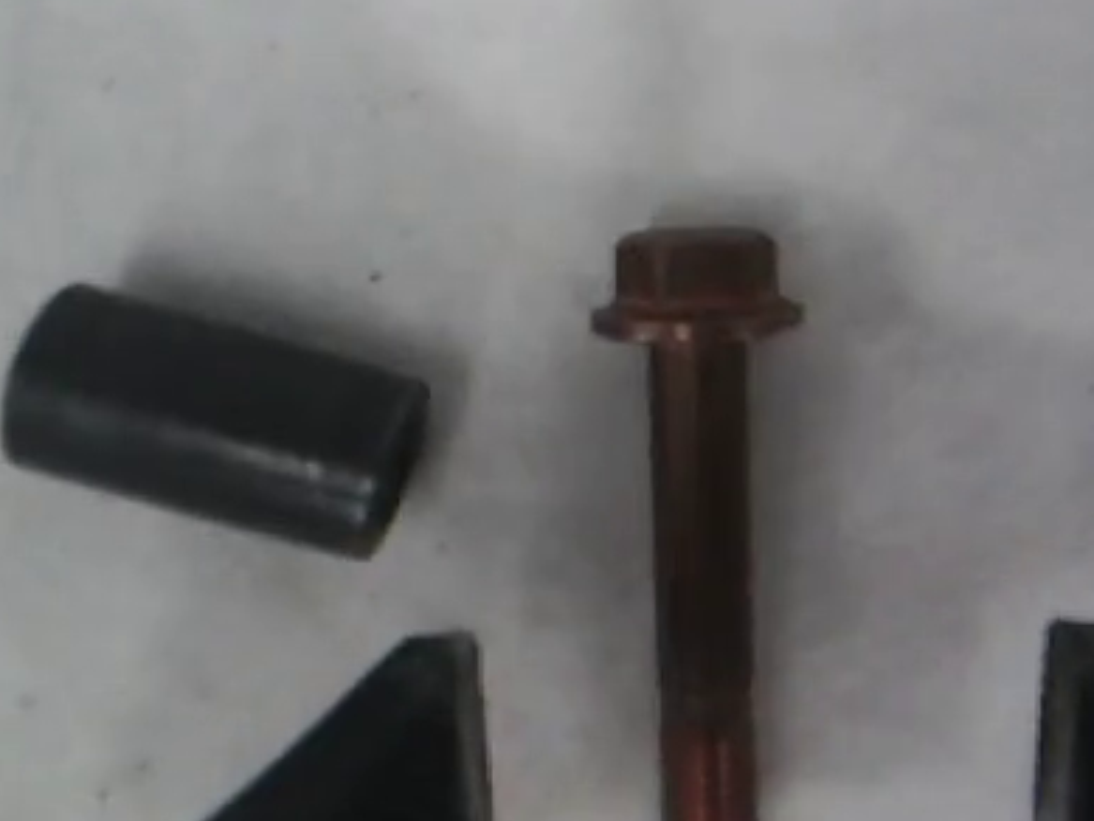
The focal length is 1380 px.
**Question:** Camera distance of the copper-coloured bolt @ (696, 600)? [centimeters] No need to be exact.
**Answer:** That's 13 centimeters.

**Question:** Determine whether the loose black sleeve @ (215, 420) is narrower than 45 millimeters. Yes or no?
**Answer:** yes

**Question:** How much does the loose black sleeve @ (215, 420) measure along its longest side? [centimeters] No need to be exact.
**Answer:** I'd say 4 centimeters.

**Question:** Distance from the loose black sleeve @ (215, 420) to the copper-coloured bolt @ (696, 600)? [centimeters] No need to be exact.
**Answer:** 5 centimeters

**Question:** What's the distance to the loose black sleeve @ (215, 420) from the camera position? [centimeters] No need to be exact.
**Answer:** The depth is 13 centimeters.

